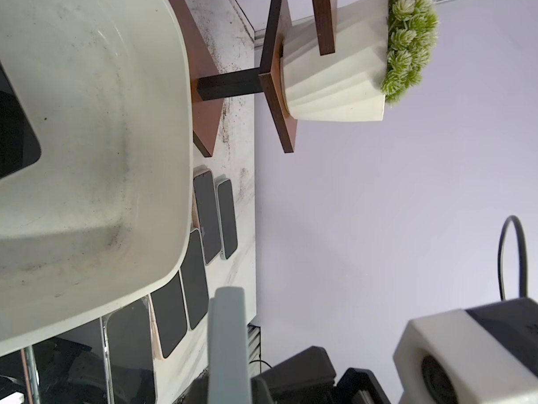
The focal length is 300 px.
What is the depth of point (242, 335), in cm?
8.8
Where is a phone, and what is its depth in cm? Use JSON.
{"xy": [225, 185], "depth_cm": 62.3}
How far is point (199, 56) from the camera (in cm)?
49.8
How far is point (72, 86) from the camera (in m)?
0.296
